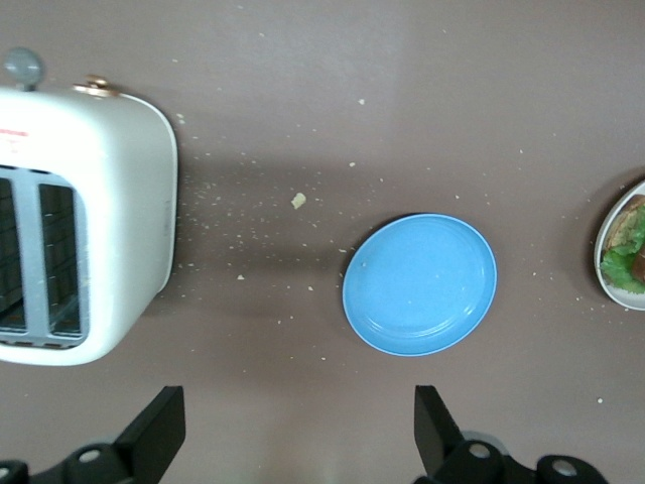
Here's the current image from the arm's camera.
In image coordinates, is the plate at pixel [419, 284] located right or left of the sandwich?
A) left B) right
A) left
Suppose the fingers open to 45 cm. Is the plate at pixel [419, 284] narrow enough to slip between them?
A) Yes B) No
A) Yes
